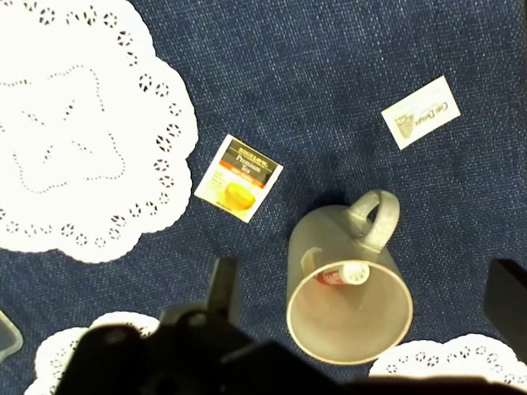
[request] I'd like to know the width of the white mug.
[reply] 8.0 centimetres wide.
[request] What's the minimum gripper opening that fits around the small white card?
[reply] I'd estimate 3.7 centimetres.
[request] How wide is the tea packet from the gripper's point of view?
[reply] About 5.7 centimetres.
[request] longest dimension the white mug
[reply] About 13.5 centimetres, I think.
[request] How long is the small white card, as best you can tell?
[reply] My estimate is 5.8 centimetres.
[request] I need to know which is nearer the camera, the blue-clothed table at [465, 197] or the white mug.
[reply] The white mug is closer.
